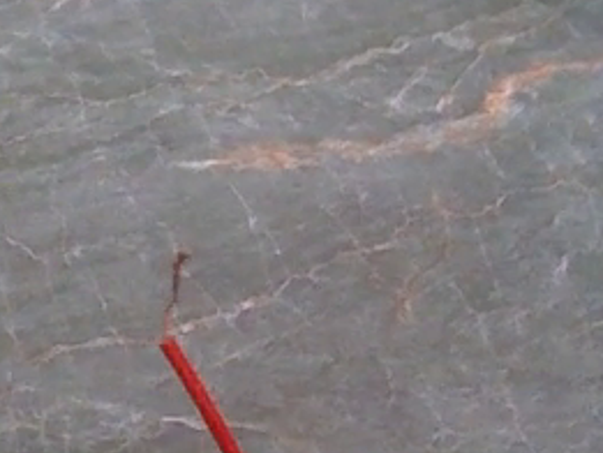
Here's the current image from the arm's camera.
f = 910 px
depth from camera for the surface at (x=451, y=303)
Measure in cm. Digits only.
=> 23.0
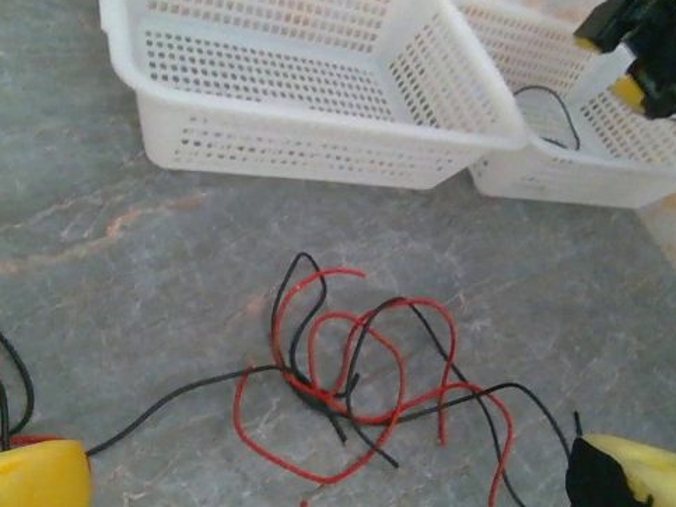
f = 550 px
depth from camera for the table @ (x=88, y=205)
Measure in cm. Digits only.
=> 38.5
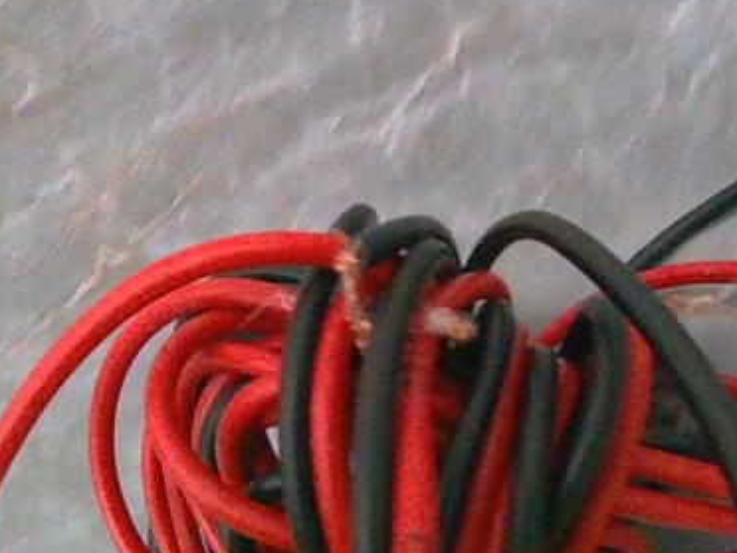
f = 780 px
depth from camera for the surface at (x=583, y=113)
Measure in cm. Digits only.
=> 13.6
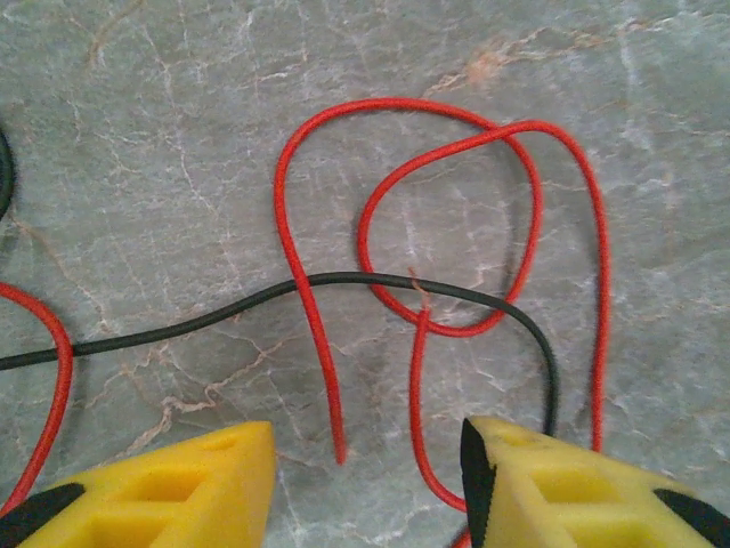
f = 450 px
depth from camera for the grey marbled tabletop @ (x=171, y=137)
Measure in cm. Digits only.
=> 13.3
